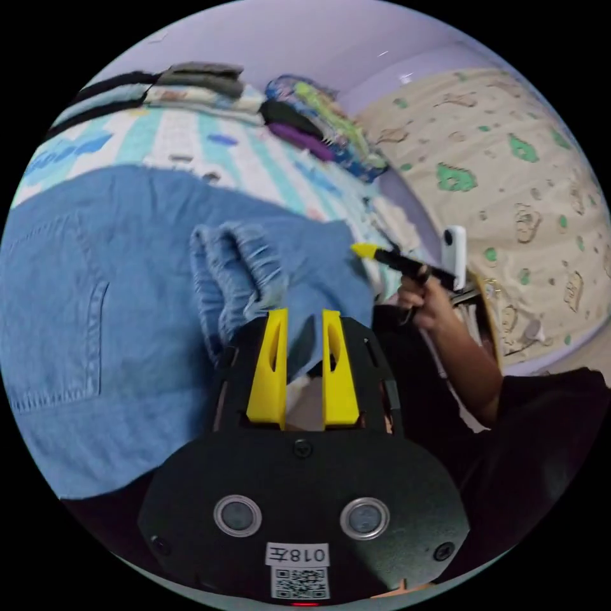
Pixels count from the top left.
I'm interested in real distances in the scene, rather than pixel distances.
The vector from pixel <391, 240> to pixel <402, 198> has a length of 0.592 meters.
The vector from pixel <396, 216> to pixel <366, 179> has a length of 0.463 meters.
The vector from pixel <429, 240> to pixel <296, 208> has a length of 1.107 meters.
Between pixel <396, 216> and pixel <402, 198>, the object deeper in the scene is pixel <402, 198>.
